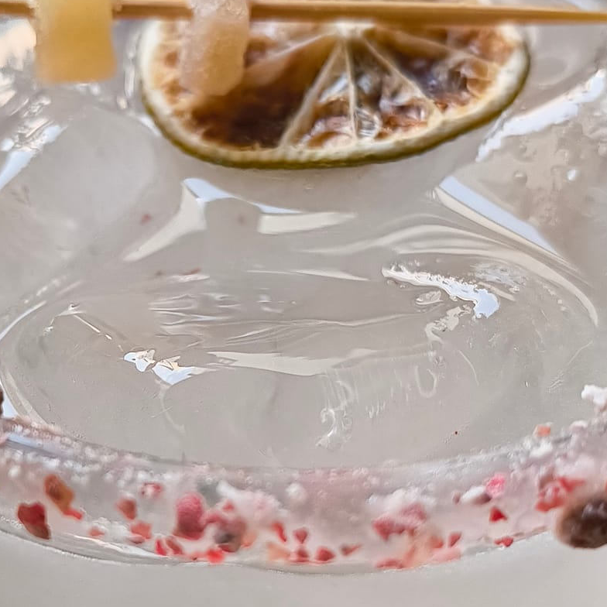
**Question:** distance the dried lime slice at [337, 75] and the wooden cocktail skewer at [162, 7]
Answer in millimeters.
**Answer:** 21 millimeters

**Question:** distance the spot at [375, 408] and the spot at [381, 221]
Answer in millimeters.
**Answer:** 32 millimeters

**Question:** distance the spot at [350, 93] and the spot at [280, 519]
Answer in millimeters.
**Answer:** 65 millimeters

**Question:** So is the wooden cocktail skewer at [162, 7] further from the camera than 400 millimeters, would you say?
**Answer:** no

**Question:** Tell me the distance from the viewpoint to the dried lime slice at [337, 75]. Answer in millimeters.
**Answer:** 237 millimeters

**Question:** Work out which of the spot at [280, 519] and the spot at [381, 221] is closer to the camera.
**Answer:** the spot at [280, 519]

